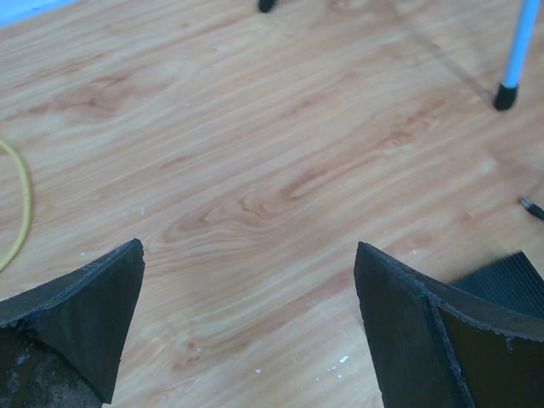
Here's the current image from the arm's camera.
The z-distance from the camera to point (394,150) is 37.8 cm.
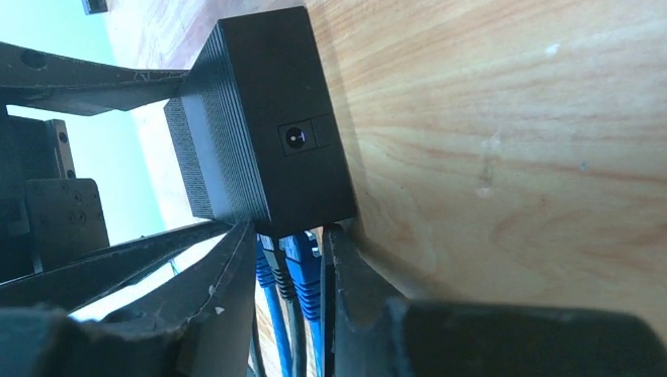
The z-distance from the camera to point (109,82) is 18.1 cm.
